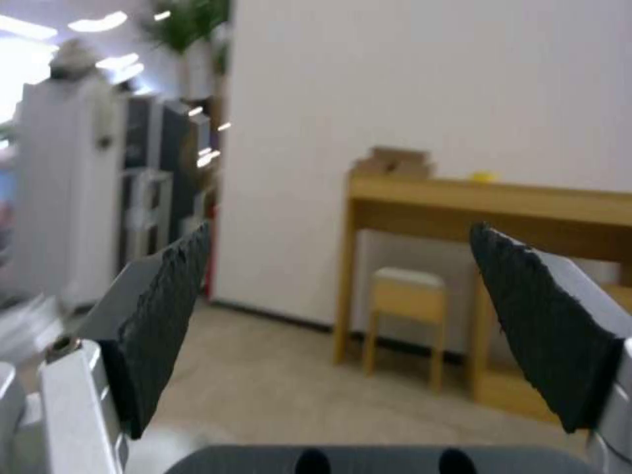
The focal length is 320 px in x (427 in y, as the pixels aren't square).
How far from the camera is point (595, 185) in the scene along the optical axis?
68.96 inches

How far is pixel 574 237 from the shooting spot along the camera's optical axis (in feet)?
5.38

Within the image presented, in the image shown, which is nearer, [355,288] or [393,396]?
[393,396]

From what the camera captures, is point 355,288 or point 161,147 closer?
point 355,288

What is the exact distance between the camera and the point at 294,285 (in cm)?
224.0

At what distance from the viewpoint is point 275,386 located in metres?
1.39

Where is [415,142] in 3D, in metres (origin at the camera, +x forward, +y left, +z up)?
(2.002, -0.616, 0.449)

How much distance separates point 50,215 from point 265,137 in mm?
1318

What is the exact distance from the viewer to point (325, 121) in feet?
7.08

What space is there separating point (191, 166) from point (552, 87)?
2724 mm

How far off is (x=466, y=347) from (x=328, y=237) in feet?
3.21

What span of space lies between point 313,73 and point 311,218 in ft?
2.43

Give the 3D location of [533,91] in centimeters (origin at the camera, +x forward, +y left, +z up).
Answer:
(182.3, -123.7, 63.1)

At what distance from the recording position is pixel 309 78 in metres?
2.18

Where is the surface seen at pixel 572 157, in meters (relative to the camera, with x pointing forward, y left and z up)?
(1.780, -1.425, 0.341)

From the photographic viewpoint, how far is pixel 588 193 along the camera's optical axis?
4.610ft

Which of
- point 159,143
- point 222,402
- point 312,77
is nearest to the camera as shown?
point 222,402

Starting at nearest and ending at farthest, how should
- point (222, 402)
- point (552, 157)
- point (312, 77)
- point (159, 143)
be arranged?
point (222, 402)
point (552, 157)
point (312, 77)
point (159, 143)

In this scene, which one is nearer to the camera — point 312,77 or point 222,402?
point 222,402

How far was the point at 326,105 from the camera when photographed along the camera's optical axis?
84.72 inches

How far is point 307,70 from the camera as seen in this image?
7.163 feet

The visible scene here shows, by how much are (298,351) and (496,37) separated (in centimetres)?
177.7

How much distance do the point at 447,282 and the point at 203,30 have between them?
2.36m
